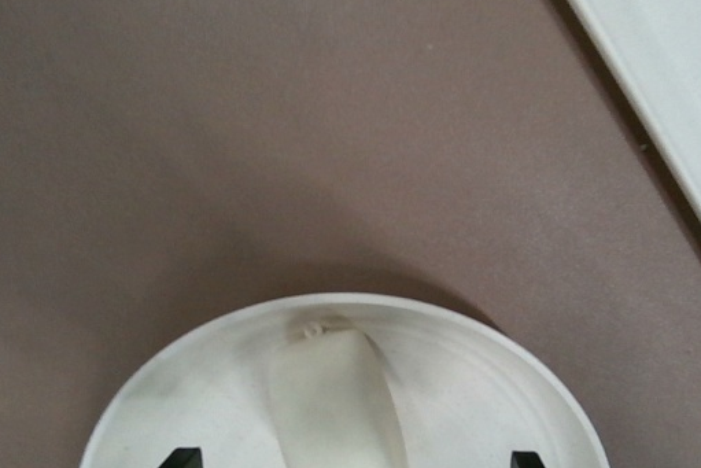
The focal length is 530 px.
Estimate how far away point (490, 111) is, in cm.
17.7
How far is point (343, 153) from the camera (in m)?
0.179
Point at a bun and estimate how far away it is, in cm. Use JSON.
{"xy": [338, 422], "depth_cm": 18.2}
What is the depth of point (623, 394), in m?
0.205
